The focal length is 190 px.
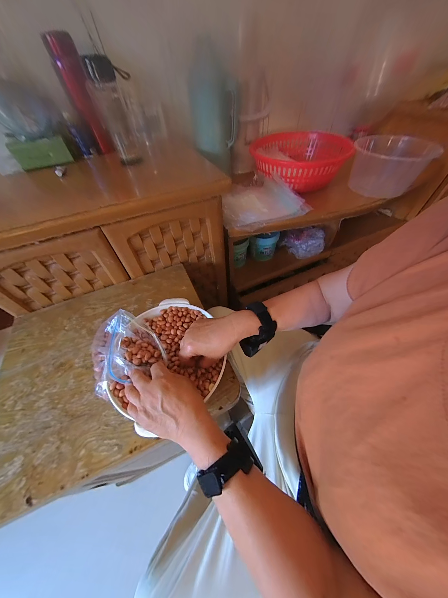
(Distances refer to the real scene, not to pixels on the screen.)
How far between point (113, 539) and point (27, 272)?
0.908m

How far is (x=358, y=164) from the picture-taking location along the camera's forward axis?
28.95 inches

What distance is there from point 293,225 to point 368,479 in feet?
2.006

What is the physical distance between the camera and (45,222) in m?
0.380

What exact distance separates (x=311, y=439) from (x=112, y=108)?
2.691ft

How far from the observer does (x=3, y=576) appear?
0.601 meters

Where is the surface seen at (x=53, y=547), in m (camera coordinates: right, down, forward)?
(-0.570, 0.828, 0.646)

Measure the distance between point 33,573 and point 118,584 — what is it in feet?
0.955

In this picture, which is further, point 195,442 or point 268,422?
point 268,422

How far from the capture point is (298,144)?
2.895 feet

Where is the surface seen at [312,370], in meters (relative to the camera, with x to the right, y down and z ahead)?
(0.119, 0.096, 0.260)

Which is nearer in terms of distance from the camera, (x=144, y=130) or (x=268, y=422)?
(x=268, y=422)

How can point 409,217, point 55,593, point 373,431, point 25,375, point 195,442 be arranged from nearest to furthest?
point 373,431, point 195,442, point 25,375, point 55,593, point 409,217

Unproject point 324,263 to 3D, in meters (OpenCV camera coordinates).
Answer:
(0.500, -0.178, 0.960)

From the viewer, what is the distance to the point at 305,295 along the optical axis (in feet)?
1.139

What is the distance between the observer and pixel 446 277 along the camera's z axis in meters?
0.168

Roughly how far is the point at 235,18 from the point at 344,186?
57.2cm

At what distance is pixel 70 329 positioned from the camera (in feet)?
1.489

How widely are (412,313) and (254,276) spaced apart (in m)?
0.639

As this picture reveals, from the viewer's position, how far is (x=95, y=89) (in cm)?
46.9

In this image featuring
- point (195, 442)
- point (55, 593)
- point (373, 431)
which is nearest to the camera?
point (373, 431)

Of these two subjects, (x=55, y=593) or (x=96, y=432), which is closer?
(x=96, y=432)

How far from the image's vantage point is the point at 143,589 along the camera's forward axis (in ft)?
0.880
